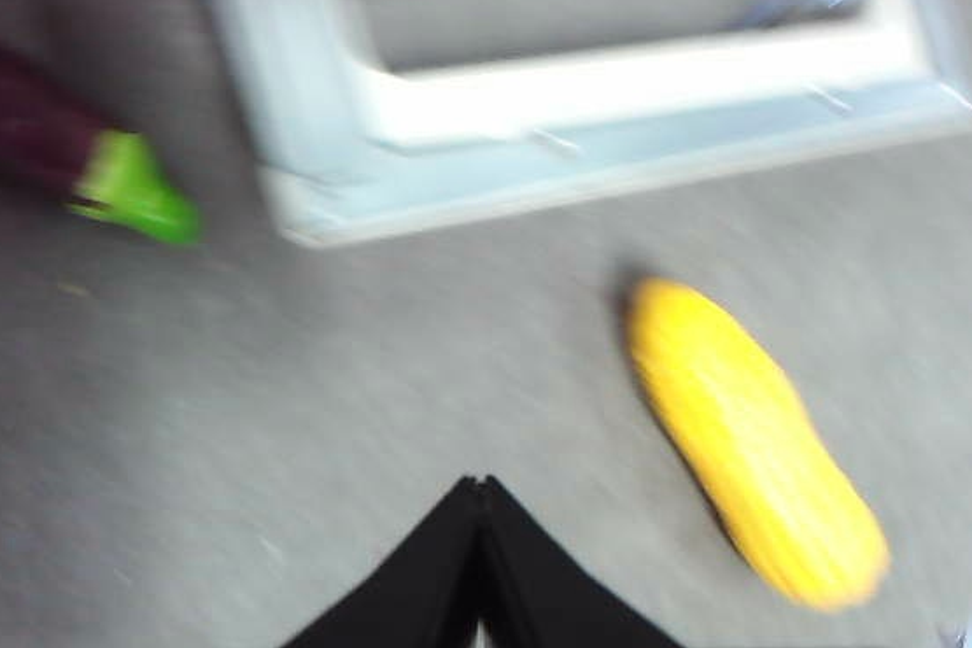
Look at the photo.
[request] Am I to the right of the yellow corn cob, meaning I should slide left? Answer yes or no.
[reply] No.
